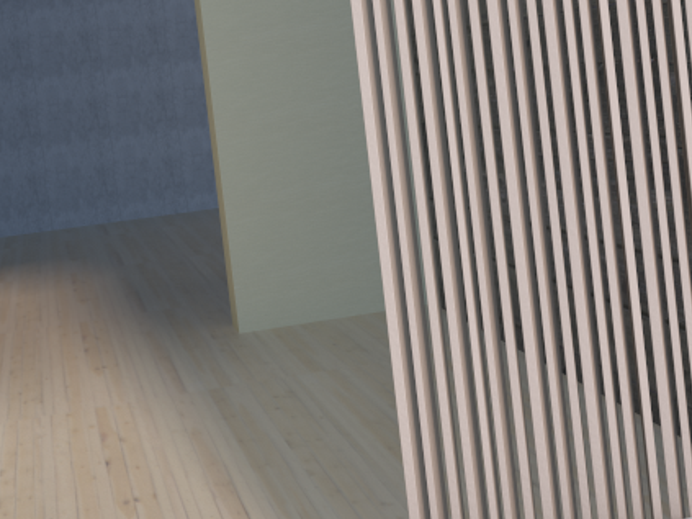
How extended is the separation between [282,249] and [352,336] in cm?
53

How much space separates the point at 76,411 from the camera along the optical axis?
15.5 ft

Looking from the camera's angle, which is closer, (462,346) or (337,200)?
(462,346)

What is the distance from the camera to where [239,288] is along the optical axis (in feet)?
18.8

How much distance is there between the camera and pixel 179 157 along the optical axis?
35.6 feet

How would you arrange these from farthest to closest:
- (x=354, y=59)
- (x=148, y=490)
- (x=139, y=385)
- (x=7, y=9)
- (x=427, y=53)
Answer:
1. (x=7, y=9)
2. (x=354, y=59)
3. (x=139, y=385)
4. (x=148, y=490)
5. (x=427, y=53)

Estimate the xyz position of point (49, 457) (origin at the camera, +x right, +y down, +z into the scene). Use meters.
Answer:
(-0.84, 0.55, 4.19)

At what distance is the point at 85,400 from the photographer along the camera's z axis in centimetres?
488

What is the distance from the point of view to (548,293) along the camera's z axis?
225 cm

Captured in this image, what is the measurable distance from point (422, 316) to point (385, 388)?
91.5 inches

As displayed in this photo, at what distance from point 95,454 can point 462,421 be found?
2.15 metres

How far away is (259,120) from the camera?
223 inches

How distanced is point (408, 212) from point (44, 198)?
28.9ft

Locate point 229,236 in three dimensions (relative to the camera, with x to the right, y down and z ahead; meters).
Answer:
(-0.45, -0.09, 5.69)

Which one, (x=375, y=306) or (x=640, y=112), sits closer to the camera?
(x=640, y=112)

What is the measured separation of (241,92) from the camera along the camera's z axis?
5636 millimetres

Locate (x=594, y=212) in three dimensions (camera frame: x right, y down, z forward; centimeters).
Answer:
(39, -7, 225)

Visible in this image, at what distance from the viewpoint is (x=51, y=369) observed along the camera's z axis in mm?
5475

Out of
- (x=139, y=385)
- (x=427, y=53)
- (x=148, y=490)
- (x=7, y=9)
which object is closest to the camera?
(x=427, y=53)

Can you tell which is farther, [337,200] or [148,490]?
[337,200]

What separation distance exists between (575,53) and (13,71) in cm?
885

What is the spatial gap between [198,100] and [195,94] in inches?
2.2

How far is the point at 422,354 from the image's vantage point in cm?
222
